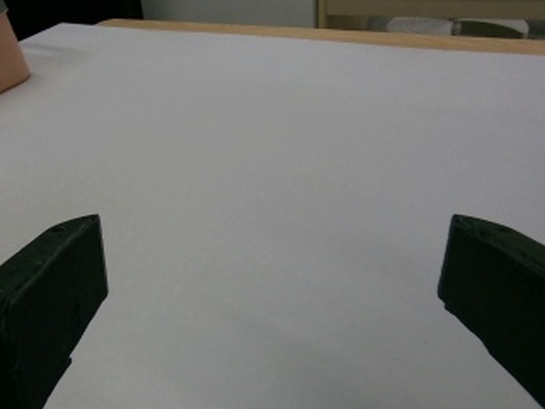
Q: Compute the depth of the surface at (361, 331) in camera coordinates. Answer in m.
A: about 0.163 m
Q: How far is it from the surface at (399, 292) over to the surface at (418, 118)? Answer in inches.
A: about 6.2 in
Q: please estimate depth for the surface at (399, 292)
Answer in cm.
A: about 17.6 cm
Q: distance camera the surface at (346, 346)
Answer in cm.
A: about 15.8 cm
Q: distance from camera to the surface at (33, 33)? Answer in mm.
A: about 1274 mm
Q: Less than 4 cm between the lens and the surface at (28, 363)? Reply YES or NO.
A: NO
